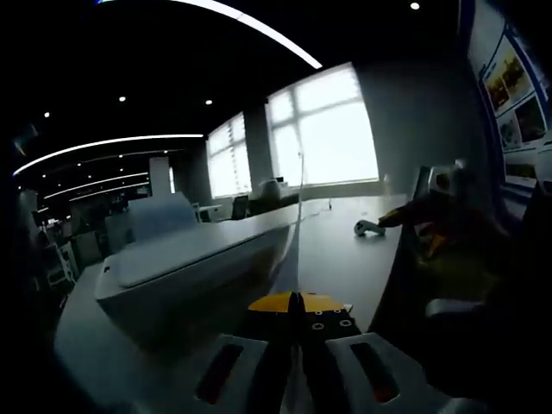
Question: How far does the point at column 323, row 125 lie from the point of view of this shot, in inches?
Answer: Approximately 99.9 in.

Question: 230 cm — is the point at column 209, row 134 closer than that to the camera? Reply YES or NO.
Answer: NO.

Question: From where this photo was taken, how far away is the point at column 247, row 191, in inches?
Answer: Approximately 155.3 in.

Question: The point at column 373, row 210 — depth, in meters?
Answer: Approximately 1.115 m.

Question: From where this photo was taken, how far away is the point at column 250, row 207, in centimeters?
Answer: Approximately 305.0 cm.

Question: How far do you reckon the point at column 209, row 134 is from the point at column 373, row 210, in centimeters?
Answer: Approximately 486.5 cm.

